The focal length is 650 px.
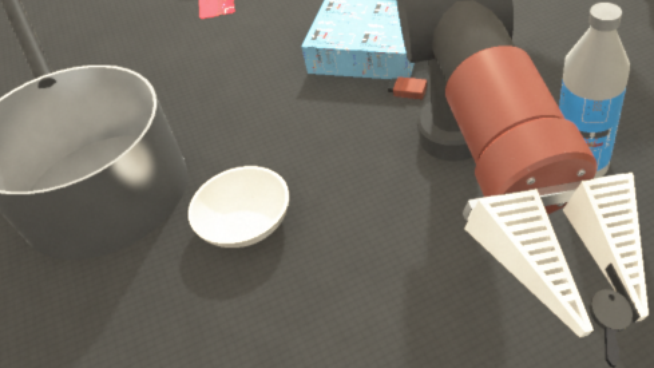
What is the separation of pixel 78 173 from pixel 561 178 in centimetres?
66.7

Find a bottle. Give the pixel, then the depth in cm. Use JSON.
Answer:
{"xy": [597, 83], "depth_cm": 61.4}

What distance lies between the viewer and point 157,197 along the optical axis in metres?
0.77

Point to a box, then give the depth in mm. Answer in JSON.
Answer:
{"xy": [357, 39], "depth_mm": 892}

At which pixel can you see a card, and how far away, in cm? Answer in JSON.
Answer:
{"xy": [215, 2], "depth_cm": 109.6}

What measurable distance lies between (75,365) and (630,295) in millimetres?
549

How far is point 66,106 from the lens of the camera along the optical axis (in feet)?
2.80

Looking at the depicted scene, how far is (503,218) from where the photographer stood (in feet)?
1.12

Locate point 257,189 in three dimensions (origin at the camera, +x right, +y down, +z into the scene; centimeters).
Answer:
(-7.8, 0.6, 78.6)

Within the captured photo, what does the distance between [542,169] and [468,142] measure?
2.42 inches

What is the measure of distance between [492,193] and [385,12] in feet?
2.01

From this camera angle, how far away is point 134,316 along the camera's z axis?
71.3 cm

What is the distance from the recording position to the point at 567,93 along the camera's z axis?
0.65m

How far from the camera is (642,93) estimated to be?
80.0cm

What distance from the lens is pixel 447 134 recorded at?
29.95 inches

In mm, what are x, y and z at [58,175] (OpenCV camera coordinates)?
(-325, -11, 869)

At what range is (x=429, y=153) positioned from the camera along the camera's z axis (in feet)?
2.57
